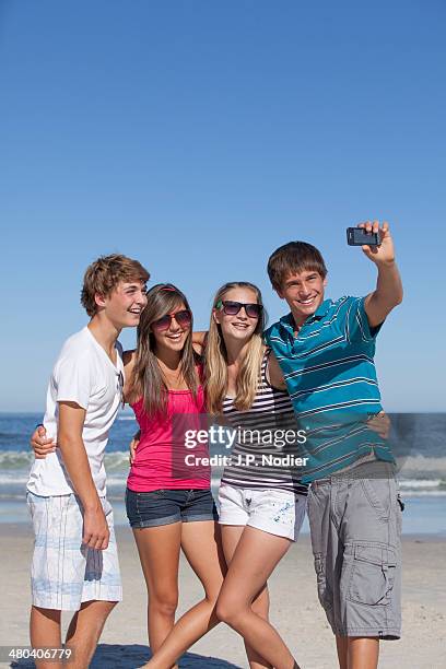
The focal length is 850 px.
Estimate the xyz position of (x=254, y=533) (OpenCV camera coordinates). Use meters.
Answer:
(0.14, 0.90, 3.84)

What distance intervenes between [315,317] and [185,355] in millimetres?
803

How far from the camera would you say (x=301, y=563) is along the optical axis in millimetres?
8773

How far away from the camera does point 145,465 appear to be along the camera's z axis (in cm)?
411

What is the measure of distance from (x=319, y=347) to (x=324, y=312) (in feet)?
0.59

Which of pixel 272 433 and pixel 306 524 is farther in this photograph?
pixel 306 524

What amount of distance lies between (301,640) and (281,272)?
2985 mm

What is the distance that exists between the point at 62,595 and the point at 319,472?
4.09 ft

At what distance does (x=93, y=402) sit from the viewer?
3.75m

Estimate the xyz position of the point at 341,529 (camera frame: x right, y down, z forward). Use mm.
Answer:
(501, 825, 3586)

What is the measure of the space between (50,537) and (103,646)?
2082 mm

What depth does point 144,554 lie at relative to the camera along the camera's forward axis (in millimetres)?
4109

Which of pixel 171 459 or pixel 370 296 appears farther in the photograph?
pixel 171 459

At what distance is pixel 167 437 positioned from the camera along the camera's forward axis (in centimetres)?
412

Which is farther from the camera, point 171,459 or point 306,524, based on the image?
point 306,524

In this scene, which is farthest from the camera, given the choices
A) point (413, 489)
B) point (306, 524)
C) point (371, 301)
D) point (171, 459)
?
point (413, 489)

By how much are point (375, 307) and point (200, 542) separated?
151 centimetres

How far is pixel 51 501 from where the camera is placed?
3.73 meters

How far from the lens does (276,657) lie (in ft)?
12.8

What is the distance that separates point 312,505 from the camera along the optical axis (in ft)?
12.1

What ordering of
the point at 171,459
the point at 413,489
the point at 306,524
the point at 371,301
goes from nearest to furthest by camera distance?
the point at 371,301 → the point at 171,459 → the point at 306,524 → the point at 413,489

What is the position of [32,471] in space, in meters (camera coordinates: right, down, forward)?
(-0.85, 0.61, 3.79)

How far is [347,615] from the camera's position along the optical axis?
3479mm
